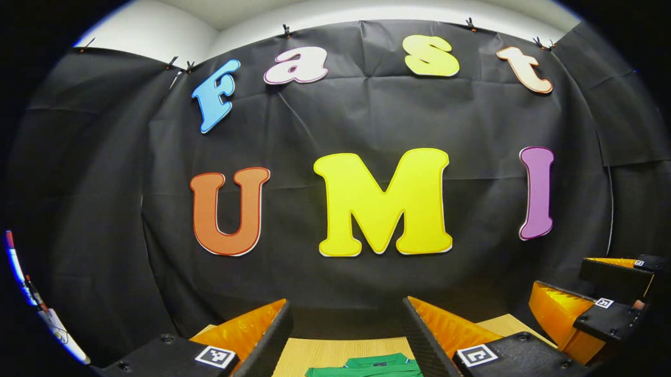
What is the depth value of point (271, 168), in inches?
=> 19.5
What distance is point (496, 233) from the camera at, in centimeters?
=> 37.5
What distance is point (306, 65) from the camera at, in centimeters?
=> 51.5
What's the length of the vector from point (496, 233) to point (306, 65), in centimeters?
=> 73.5
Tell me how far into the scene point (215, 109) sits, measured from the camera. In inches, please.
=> 21.7
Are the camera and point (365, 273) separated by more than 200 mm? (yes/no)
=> Yes.
